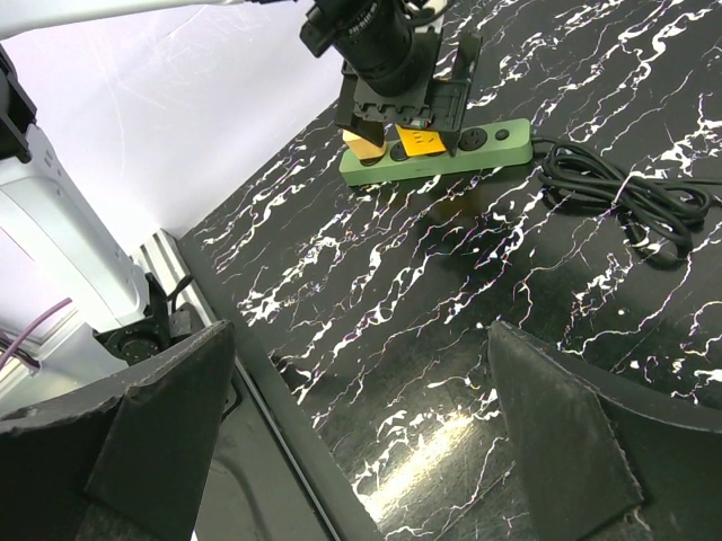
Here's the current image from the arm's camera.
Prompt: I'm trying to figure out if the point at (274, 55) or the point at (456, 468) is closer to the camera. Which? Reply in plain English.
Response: The point at (456, 468) is in front.

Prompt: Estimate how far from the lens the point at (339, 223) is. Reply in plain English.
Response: 23.5in or so.

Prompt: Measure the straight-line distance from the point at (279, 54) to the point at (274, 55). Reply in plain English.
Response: Around 0.3in.

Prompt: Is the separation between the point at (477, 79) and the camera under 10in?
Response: No

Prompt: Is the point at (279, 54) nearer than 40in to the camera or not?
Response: Yes

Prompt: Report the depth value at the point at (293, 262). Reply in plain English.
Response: Approximately 23.5in.

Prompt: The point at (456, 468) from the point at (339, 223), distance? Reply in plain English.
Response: About 13.3in apart.

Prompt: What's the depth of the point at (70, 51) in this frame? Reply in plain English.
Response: Its depth is about 22.6in.

